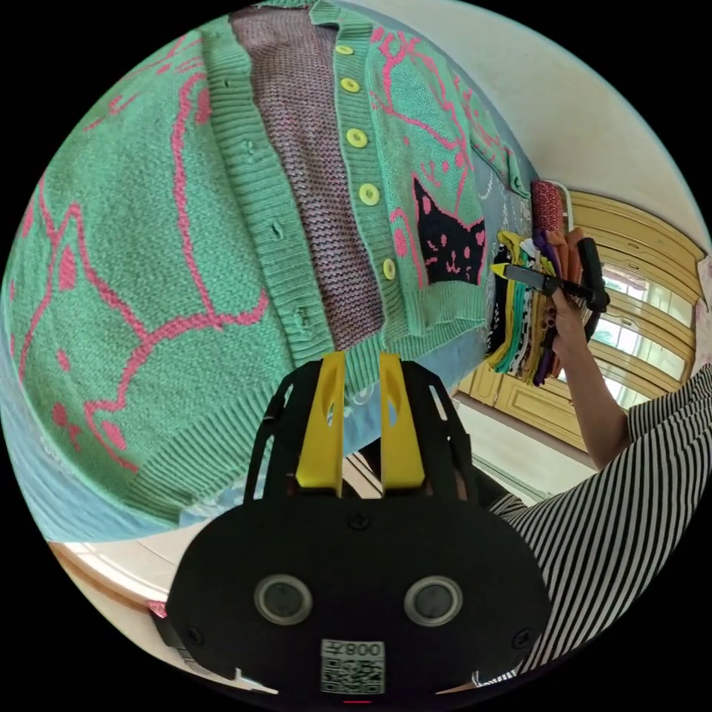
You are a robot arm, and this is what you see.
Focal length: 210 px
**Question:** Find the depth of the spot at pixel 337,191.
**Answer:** The camera is 14.9 cm from the spot at pixel 337,191.

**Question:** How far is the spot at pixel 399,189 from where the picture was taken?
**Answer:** It's roughly 17.1 cm from the lens.

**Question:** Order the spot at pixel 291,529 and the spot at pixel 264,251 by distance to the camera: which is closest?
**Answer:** The spot at pixel 291,529 is closer.

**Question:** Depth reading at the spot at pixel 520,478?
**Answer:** Close to 153.8 cm.

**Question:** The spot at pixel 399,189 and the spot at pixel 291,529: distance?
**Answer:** Close to 26.6 cm.

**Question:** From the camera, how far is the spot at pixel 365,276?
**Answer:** 19.8 cm, roughly.

